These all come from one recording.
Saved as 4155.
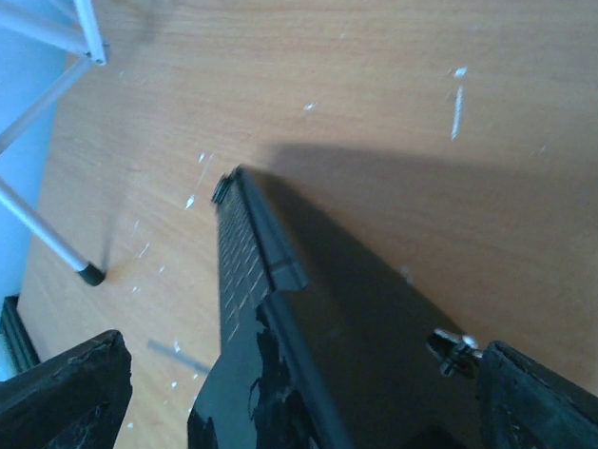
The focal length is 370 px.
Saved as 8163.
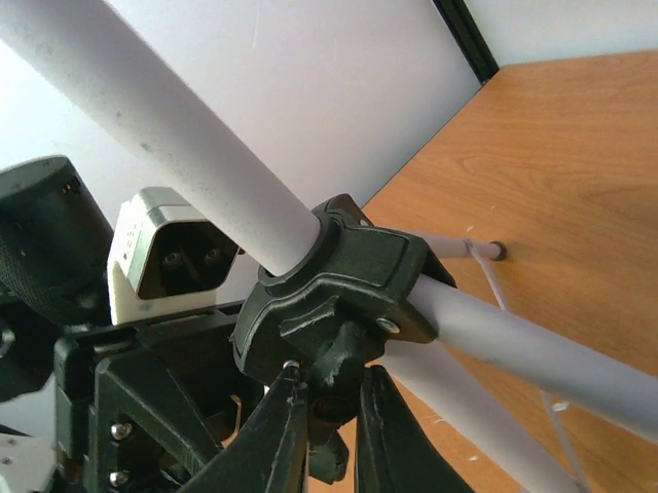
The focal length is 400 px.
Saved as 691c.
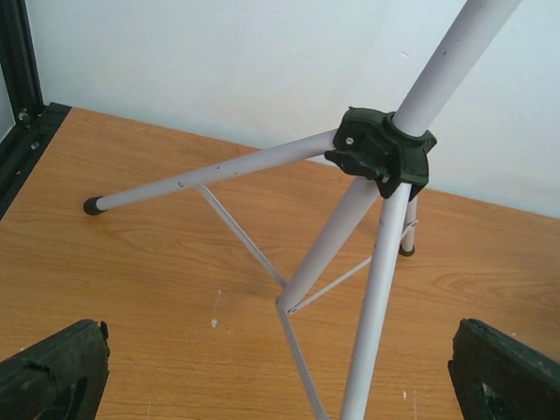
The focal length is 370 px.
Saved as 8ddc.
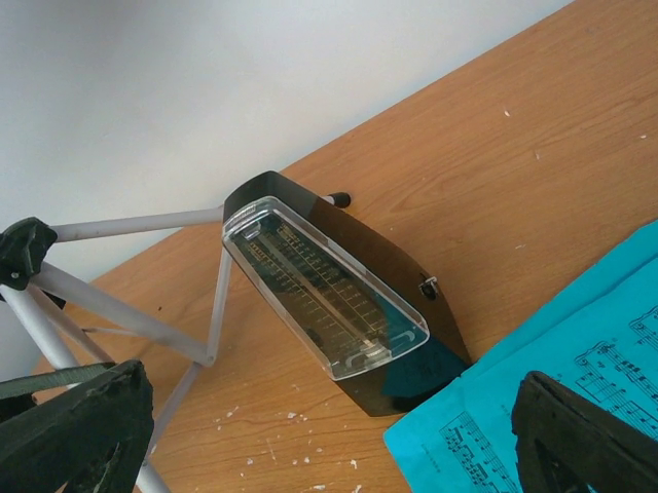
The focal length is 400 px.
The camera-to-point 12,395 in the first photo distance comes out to 6 cm.
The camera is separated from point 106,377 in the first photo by 9 cm.
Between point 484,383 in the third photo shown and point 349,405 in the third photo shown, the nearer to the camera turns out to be point 484,383 in the third photo shown.
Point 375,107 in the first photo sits 20 cm from the camera.
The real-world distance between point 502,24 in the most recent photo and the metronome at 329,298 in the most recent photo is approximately 44 cm.
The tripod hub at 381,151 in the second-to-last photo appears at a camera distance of 19 cm.
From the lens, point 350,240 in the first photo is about 21 cm away.
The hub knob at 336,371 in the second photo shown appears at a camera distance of 8 cm.
